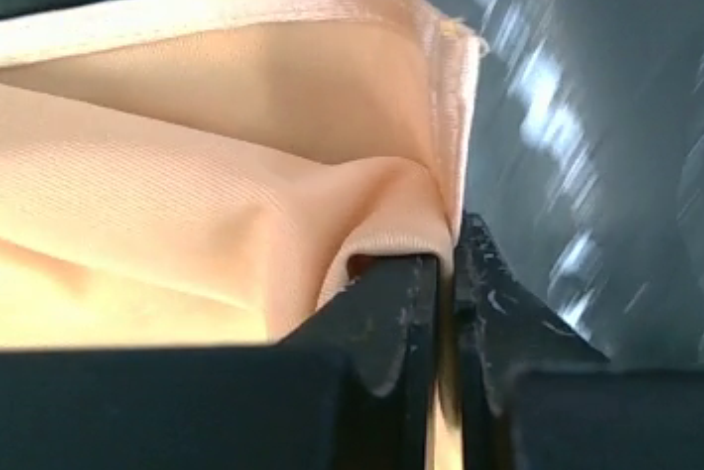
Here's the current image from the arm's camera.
For alignment with the fabric at (167, 169), would you move the gripper left or right?
Answer:
That's left.
